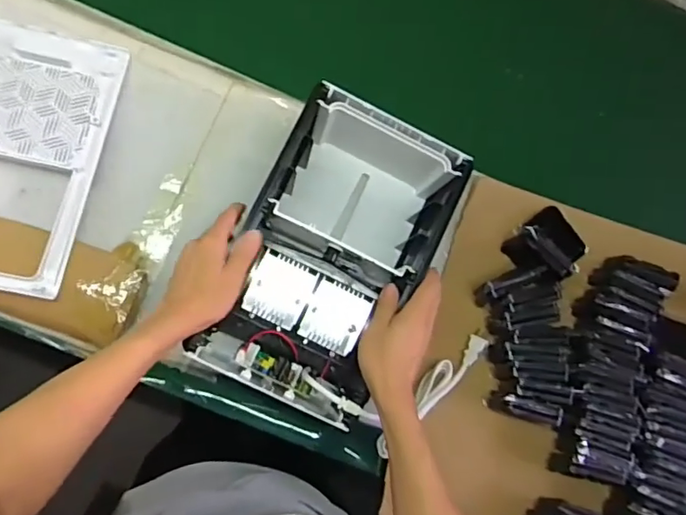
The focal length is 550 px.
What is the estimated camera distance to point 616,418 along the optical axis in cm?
72.3

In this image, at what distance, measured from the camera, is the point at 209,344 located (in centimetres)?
71.0

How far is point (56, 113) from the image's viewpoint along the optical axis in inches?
28.27

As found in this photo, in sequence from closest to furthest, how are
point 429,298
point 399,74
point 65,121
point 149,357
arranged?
point 149,357, point 429,298, point 65,121, point 399,74

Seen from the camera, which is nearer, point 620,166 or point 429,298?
point 429,298

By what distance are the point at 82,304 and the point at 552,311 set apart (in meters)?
0.600

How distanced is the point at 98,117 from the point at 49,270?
0.213m

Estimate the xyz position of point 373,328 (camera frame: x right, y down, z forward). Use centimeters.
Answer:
(3.3, 7.8, 60.4)

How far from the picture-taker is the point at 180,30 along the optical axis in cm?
97.1

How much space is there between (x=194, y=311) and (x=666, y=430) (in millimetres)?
625

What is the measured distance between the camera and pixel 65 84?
730 millimetres

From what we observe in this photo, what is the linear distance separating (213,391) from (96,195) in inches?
11.63

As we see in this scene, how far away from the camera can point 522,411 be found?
27.65 inches

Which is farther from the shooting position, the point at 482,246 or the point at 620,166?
the point at 620,166

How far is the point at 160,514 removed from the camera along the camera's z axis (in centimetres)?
43.8

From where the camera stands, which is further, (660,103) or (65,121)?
(660,103)

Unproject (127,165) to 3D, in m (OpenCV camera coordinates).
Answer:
(-0.287, -0.122, 0.729)

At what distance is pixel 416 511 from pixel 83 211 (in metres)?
0.533

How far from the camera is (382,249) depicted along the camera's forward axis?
0.763 m

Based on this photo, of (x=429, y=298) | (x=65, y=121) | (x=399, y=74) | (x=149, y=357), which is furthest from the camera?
(x=399, y=74)

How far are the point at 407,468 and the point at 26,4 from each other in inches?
29.94

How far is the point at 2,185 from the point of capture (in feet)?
2.334

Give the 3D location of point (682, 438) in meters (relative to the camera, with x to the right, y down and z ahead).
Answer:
(0.447, 0.238, 0.730)
